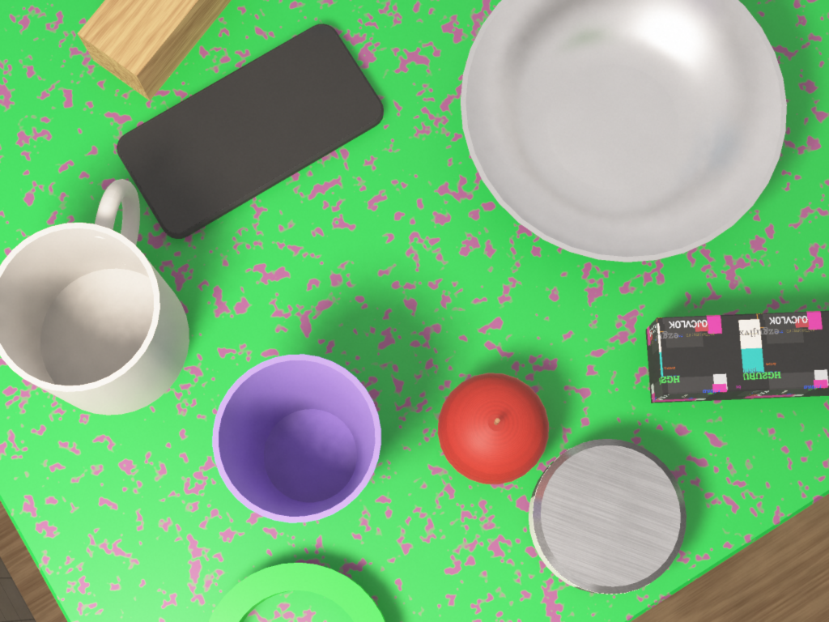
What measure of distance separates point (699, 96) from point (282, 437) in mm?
323

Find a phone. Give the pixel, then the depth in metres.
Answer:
(249,130), 0.829 metres

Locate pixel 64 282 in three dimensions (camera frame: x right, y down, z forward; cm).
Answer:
(-20.4, -1.7, 80.6)

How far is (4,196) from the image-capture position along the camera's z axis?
0.83m

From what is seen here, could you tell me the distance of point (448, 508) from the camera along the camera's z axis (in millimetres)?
794

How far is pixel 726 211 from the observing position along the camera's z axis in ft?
2.60

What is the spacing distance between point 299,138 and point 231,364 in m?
0.14

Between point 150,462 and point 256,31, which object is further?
point 256,31

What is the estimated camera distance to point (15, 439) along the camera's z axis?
2.626ft

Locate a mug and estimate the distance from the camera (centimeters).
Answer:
(92, 313), 81.1 centimeters

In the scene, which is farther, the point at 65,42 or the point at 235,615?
the point at 65,42

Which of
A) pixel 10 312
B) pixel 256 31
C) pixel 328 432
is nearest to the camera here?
pixel 10 312

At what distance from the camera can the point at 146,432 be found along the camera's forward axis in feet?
2.63

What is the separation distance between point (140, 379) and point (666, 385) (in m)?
0.29

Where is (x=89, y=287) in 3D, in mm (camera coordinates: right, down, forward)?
(-192, -14, 814)

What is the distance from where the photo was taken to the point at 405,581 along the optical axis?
786mm

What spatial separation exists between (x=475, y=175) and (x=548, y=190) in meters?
0.04

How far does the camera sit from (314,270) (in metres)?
0.82

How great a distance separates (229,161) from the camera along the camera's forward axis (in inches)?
32.49
